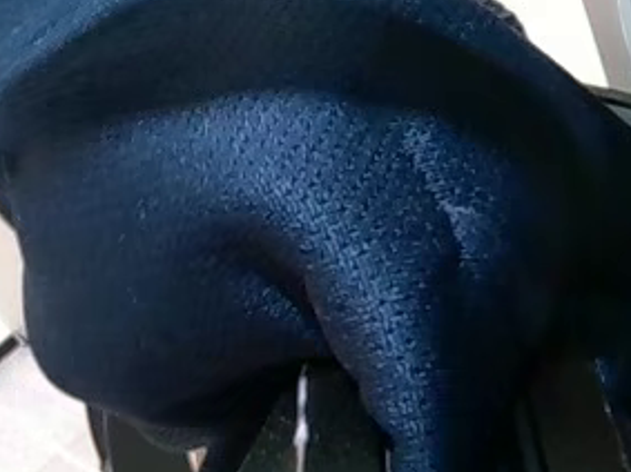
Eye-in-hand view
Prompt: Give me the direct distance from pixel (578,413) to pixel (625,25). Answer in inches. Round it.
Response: 13

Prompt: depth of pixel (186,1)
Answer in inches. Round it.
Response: 4

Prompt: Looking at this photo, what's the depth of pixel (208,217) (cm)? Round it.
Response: 10

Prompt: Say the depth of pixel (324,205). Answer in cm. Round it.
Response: 9

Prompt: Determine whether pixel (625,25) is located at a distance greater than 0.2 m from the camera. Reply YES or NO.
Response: YES

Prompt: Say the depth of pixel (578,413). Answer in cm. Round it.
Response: 9

